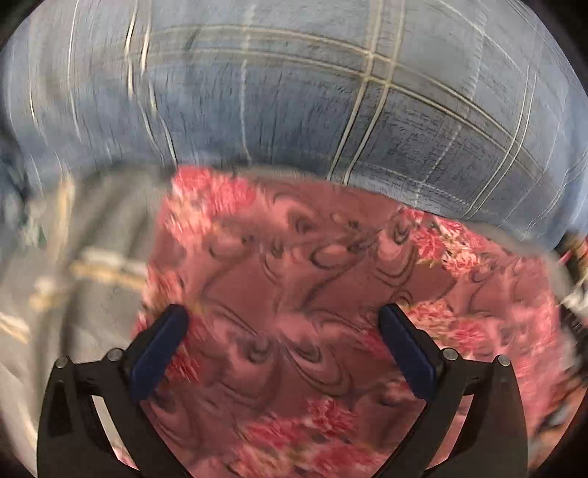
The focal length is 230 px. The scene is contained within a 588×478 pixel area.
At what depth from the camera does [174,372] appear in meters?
0.09

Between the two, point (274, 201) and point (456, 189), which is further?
point (456, 189)

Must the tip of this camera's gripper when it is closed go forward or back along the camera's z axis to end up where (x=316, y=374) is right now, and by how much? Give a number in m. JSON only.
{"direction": "back", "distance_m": 0.036}

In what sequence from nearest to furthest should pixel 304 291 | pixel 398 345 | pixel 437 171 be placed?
pixel 398 345, pixel 304 291, pixel 437 171

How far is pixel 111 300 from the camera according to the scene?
0.10 m

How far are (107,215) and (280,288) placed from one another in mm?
139

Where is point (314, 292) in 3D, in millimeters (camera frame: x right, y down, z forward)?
(15, 25, 112)

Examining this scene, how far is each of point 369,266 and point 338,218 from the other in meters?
0.03

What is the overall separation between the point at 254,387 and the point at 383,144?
18.1 centimetres

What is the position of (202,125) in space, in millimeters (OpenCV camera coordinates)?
(-61, -86, 143)

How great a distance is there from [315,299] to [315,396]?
0.164ft

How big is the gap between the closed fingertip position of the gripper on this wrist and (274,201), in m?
0.06

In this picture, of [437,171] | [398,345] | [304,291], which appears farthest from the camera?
[437,171]

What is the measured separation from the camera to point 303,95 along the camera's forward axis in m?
0.13

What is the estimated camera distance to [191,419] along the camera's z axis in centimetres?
7.5

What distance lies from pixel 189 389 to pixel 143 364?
0.04 metres

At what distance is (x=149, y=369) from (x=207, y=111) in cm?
15.6

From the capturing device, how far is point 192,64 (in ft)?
0.34

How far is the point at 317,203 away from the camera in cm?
13.3

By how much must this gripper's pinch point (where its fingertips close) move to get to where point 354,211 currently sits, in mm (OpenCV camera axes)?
(43, -53, 3)

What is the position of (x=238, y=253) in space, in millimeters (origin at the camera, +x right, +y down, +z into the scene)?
(-25, 6, 119)

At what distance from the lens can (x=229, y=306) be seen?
10.6cm

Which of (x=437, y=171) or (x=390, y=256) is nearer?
(x=390, y=256)

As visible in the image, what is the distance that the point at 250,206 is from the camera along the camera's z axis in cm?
13.0

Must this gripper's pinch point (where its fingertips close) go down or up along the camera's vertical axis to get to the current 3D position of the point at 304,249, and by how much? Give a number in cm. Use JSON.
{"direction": "up", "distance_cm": 3.1}

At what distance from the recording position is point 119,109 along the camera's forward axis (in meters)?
0.12

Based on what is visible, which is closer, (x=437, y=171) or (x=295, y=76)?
(x=295, y=76)
